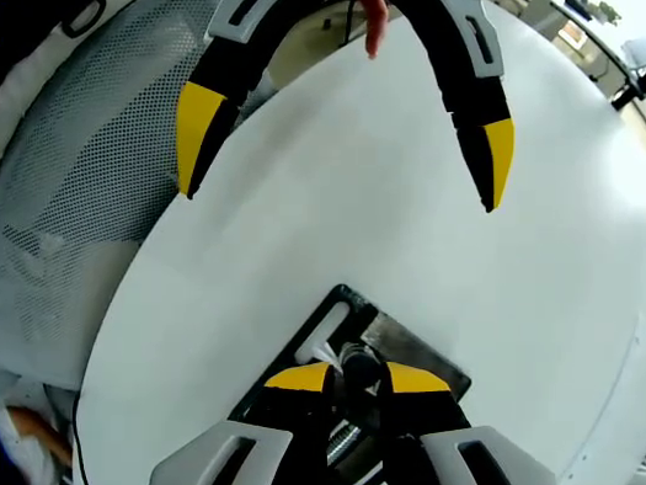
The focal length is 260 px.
> Checking: how far is pixel 327,309 from my camera right now? Reply in plain English.
I'd estimate 18.3 cm.
> Give the 3D distance separating pixel 342,42 and pixel 539,212. Reply in plain English.
They're about 151.3 cm apart.
> What distance is pixel 340,203 from the camera at? Reply in plain English.
It's 20.3 cm away.
> i need the depth for pixel 342,42
Reply in plain English.
It's roughly 119.3 cm from the lens.
> What is the depth value of pixel 151,265? Reply in plain English.
19.8 cm from the camera.
